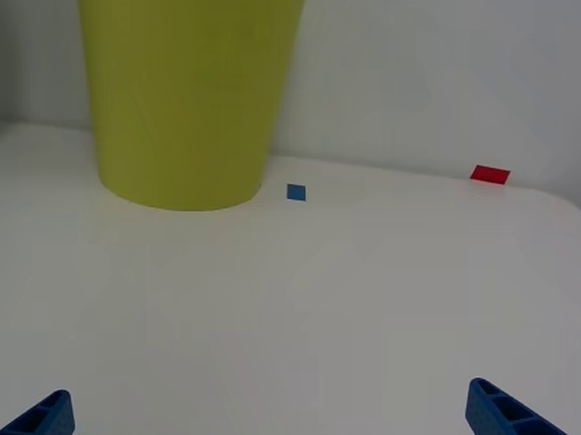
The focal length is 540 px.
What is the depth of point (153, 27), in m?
0.378
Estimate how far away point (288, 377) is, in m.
0.302
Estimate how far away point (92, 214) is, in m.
0.435
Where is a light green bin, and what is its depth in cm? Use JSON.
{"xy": [187, 52], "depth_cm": 38.8}
